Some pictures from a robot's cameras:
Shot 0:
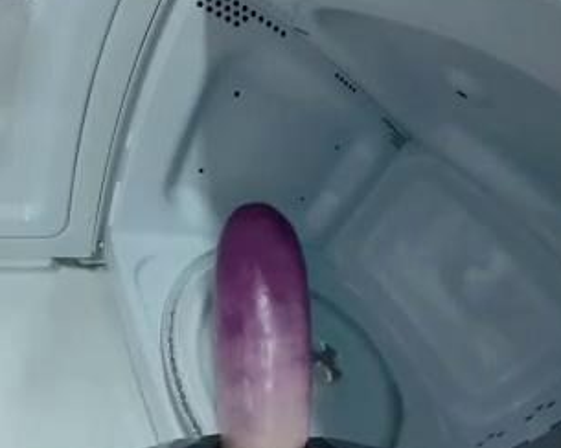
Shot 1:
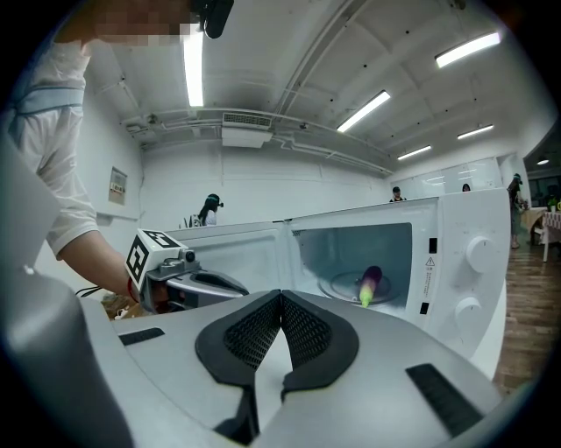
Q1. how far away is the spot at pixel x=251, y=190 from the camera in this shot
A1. 107 in

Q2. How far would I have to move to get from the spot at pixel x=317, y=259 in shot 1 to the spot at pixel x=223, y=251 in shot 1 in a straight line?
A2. 13 in

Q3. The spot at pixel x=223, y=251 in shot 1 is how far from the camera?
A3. 11 in

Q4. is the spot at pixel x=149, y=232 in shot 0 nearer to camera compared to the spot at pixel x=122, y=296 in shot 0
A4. nope

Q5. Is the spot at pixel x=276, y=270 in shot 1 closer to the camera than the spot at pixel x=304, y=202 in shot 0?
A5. nope

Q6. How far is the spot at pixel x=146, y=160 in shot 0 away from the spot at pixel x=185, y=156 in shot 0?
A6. 1 in

